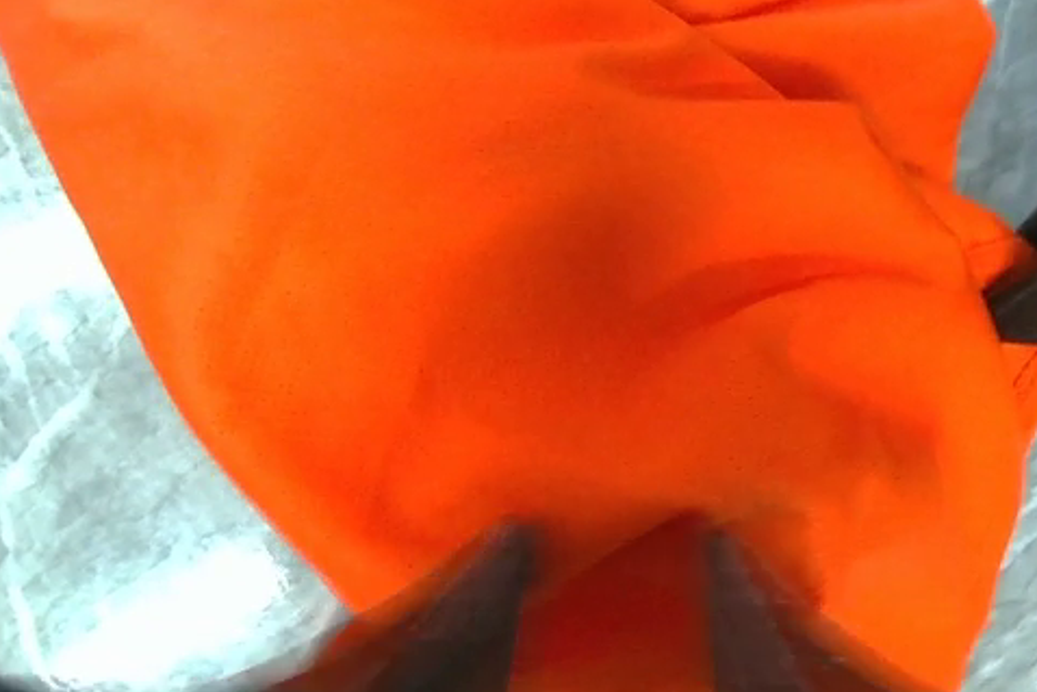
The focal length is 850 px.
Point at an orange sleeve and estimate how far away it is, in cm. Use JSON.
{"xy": [558, 222], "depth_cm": 15.9}
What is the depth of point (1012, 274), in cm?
21.2
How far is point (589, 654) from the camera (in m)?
0.155
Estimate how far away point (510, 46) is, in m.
0.154
